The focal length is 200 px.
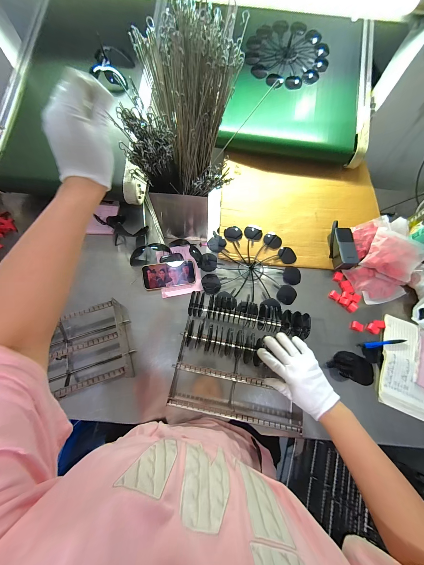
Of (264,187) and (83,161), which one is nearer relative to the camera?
(83,161)

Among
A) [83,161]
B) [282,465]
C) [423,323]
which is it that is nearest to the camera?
[83,161]

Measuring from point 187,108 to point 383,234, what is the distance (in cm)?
64.7

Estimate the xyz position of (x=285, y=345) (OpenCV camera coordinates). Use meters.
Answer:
(0.159, 0.138, 0.424)

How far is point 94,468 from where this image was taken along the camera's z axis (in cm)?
22.1

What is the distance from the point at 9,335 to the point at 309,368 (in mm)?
482

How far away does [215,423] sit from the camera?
44.9 centimetres

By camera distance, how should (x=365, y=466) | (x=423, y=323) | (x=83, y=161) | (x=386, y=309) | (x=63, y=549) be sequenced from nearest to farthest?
(x=63, y=549)
(x=83, y=161)
(x=365, y=466)
(x=423, y=323)
(x=386, y=309)

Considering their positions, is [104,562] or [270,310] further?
[270,310]

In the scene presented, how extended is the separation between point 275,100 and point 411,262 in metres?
0.74

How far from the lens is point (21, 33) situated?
682 mm

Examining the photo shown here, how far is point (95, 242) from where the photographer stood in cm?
64.8

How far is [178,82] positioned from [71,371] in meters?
0.69

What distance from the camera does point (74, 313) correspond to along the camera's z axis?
50.2cm

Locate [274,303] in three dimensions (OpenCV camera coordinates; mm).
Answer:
(190, 63, 595)

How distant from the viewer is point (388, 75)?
66.5cm

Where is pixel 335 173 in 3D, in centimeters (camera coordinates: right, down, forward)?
(48.2, -42.5, 76.3)

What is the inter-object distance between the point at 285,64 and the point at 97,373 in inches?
48.28

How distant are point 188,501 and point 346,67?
1303mm

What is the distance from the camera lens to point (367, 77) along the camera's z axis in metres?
0.72

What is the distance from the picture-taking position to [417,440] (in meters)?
0.47

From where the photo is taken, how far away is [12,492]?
6.49 inches

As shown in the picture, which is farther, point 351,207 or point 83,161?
point 351,207
